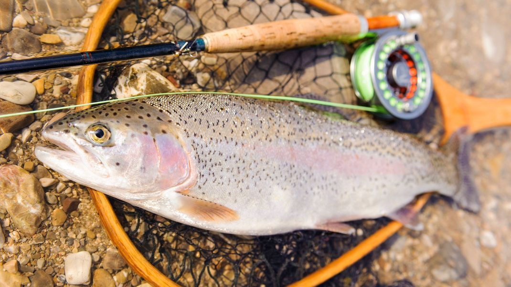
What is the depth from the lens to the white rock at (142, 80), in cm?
64.6
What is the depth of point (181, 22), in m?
0.701
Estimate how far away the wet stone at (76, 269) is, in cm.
62.5
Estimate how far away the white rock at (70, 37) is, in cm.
65.8
